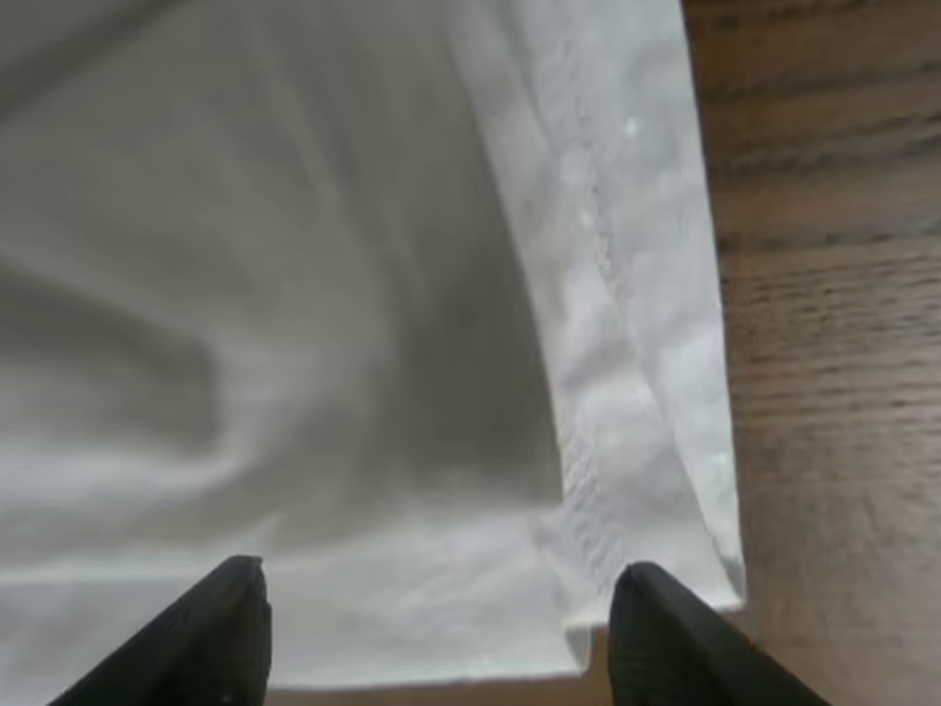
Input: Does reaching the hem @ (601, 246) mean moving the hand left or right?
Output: The answer is right.
